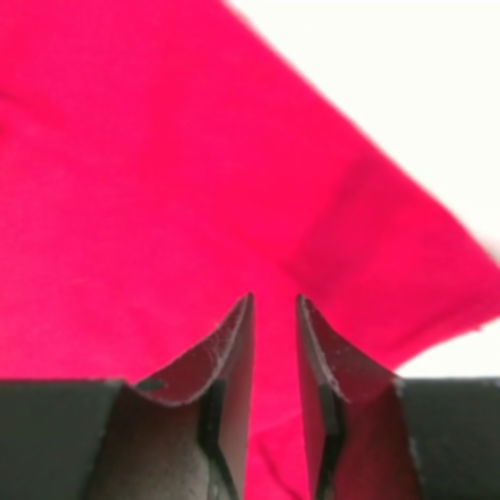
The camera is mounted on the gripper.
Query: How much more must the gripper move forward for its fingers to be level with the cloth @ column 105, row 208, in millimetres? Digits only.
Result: 51
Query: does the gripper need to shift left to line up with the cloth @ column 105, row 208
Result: Yes.
